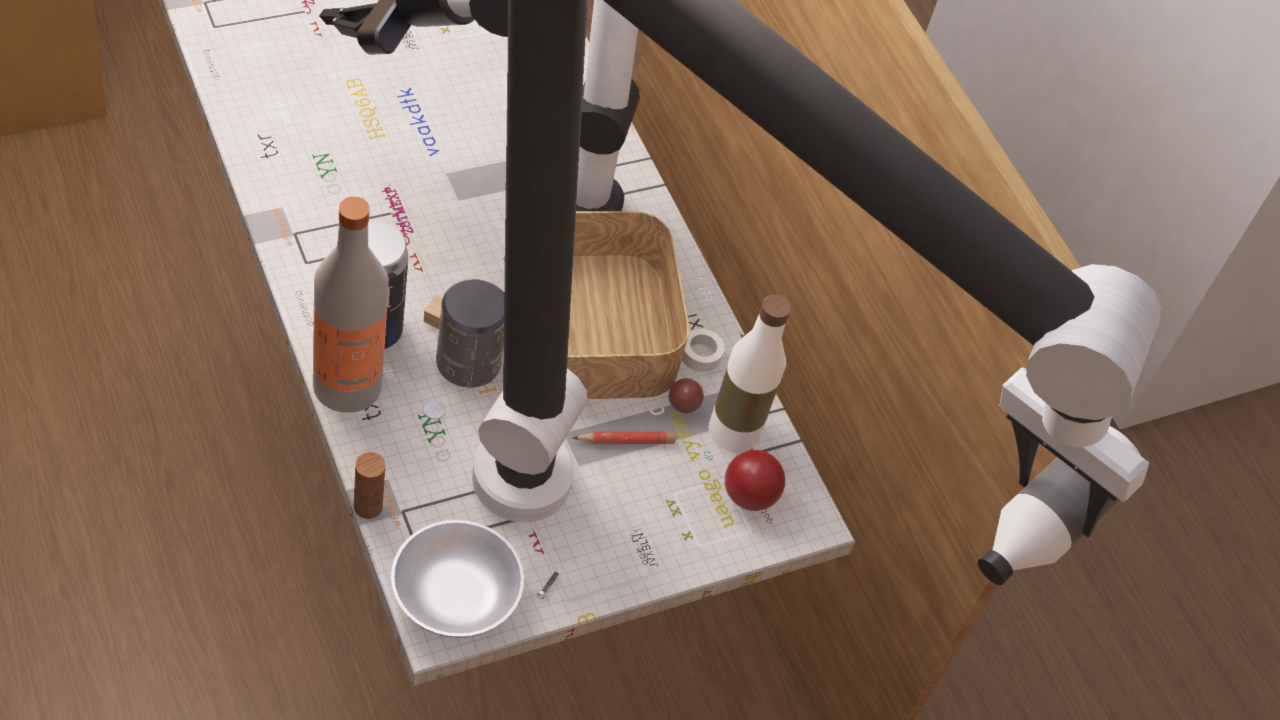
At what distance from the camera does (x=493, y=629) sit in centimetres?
192.4

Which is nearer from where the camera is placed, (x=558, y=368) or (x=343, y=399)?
(x=558, y=368)

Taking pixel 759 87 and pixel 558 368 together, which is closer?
pixel 759 87

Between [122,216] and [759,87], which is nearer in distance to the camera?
[759,87]

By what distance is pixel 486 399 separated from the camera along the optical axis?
82.34 inches

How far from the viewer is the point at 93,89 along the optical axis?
3326 mm

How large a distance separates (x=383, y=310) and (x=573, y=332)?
11.36 inches

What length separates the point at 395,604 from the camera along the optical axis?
1.924 metres

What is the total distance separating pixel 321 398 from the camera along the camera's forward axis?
6.723 ft

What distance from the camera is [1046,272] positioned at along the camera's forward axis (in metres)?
1.427

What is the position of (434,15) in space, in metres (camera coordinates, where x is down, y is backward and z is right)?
(-0.362, -1.966, -0.216)

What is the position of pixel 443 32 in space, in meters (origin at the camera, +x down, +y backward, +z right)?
(-0.424, -2.420, -0.254)

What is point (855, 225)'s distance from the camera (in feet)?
7.861

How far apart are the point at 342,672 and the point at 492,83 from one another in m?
0.969

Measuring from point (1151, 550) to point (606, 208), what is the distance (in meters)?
1.397

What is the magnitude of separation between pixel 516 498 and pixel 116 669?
3.498 feet

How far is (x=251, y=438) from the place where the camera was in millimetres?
3040
